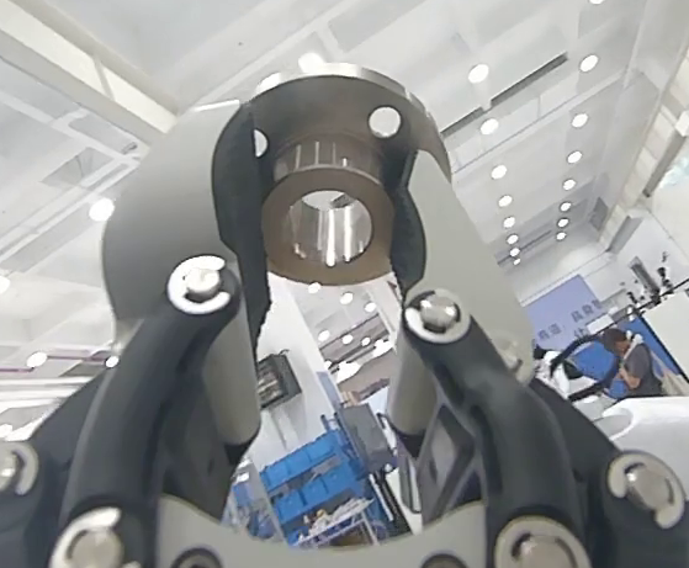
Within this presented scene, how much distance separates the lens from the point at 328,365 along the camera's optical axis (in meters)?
7.958

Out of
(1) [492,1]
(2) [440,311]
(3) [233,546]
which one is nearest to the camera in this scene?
(3) [233,546]

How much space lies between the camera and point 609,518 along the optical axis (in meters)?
0.076

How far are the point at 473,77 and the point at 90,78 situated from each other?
483.4 centimetres

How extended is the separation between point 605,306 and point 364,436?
3925mm

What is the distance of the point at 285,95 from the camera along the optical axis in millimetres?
121

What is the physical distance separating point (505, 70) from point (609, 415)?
7.719m

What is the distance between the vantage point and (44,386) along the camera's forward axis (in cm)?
815.0

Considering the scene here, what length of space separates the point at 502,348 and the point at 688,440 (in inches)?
22.81

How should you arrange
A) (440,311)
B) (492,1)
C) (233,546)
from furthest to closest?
(492,1) > (440,311) > (233,546)

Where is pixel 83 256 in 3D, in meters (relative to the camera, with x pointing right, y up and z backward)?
(-3.082, 0.297, -6.881)

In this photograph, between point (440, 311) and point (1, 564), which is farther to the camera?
point (440, 311)

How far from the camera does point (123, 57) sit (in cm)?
501.4

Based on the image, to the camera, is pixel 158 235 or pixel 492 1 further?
pixel 492 1

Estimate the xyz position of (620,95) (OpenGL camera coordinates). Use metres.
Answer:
(4.091, 2.743, -8.477)

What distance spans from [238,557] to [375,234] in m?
0.076

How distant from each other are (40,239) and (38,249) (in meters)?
0.173

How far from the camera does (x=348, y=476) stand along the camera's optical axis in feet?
22.011

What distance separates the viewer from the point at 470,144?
8242 mm

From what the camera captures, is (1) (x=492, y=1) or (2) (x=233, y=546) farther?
(1) (x=492, y=1)

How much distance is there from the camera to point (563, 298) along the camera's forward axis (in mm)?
8462

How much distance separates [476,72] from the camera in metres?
7.231

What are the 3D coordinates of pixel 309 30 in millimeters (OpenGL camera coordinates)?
(-340, 2549, -5653)
